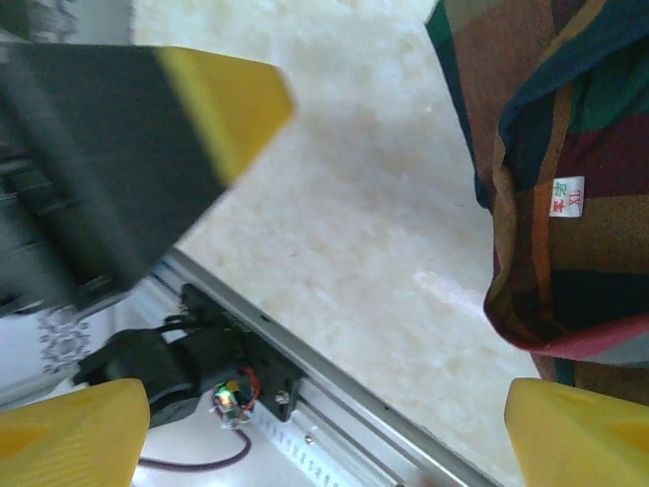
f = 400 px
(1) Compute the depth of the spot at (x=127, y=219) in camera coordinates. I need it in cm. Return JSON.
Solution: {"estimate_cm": 9.7}
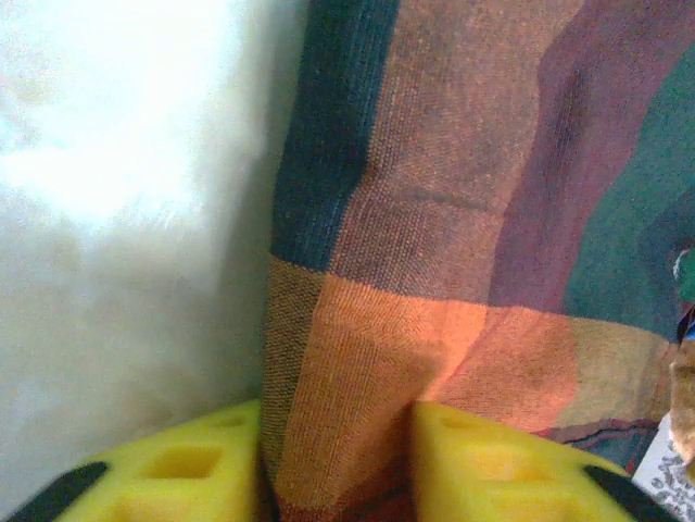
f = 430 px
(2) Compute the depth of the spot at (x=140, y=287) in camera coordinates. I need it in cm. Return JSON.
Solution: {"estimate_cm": 7.3}
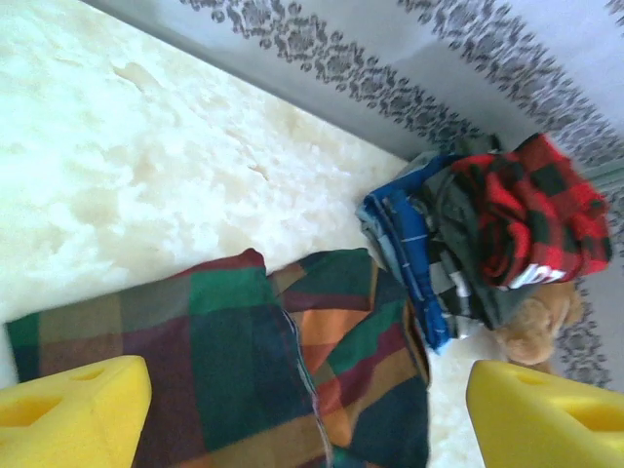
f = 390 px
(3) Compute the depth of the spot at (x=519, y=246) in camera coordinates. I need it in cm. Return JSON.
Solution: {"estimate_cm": 40.4}
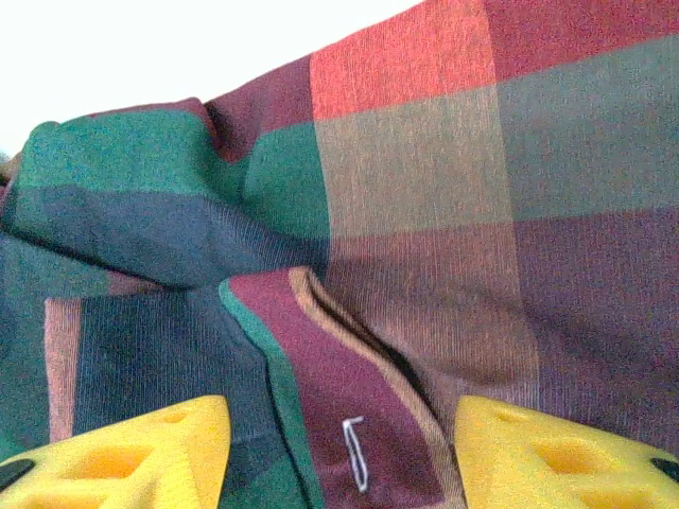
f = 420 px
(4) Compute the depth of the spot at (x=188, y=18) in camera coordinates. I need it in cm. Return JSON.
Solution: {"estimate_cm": 18.2}
